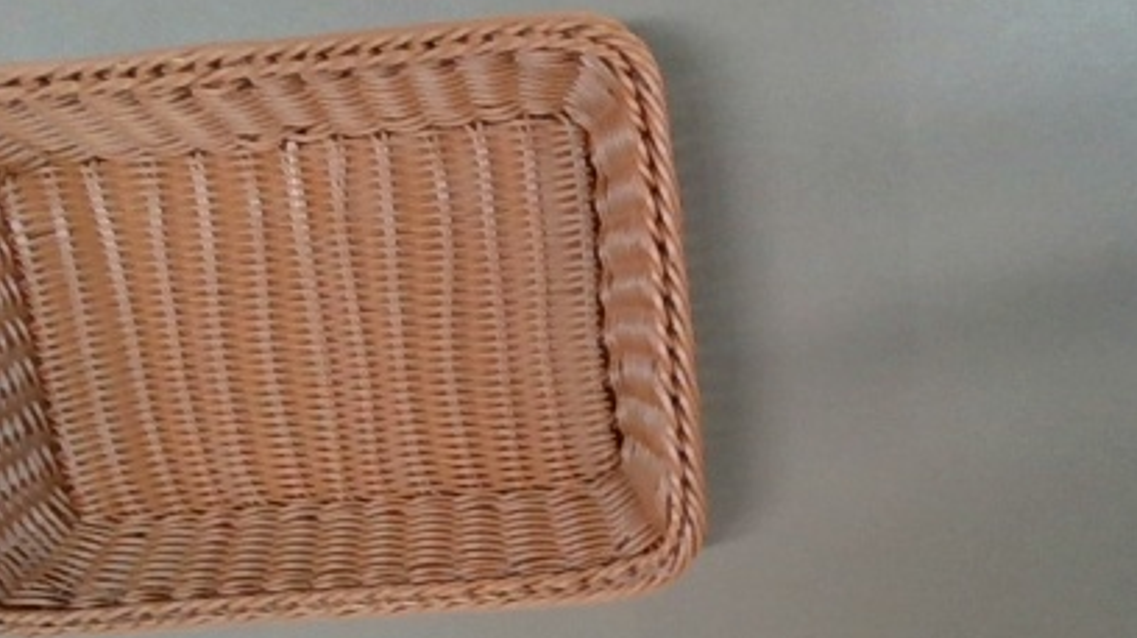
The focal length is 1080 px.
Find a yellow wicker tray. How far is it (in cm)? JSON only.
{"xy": [291, 330], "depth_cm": 50.8}
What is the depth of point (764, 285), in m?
0.507
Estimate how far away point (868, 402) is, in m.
0.517
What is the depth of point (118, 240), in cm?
50.0
